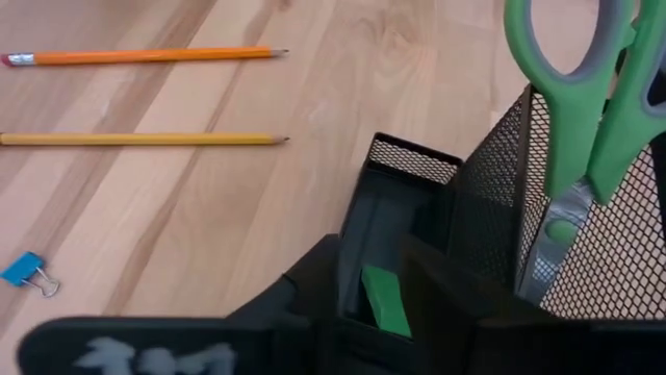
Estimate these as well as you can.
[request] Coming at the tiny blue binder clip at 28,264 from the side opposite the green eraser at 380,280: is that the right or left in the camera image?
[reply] left
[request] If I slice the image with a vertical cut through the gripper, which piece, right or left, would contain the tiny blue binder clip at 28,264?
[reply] left
